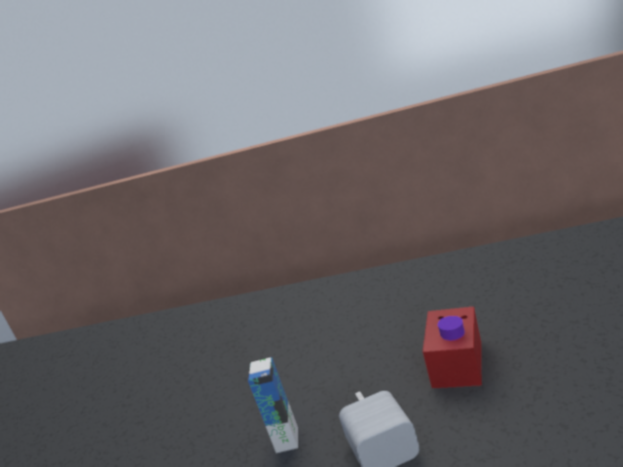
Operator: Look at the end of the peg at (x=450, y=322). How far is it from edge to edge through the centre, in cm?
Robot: 2
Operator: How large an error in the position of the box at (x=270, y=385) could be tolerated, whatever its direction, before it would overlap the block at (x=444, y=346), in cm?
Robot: 12
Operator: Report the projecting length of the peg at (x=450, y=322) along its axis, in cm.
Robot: 1
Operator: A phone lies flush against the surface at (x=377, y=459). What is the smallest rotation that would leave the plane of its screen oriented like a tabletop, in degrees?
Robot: 90
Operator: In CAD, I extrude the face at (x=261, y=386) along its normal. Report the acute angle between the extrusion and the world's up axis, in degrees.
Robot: 90
